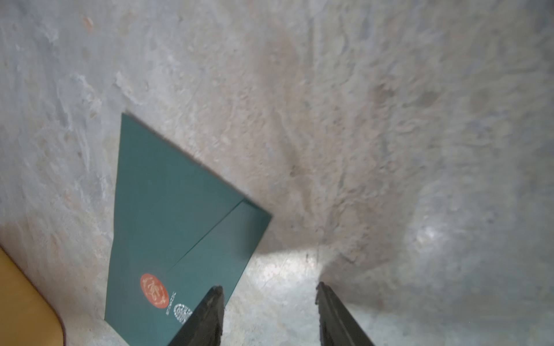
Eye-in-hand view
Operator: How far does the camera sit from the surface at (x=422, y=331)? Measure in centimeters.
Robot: About 8.5 cm.
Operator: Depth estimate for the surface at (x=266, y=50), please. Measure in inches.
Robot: About 3.2 in.
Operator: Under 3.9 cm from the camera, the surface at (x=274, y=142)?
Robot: No.
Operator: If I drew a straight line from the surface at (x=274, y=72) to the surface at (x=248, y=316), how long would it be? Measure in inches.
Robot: About 5.2 in.
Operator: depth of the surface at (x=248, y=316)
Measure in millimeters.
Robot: About 126 mm.
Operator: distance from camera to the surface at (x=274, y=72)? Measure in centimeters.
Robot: About 8.3 cm.
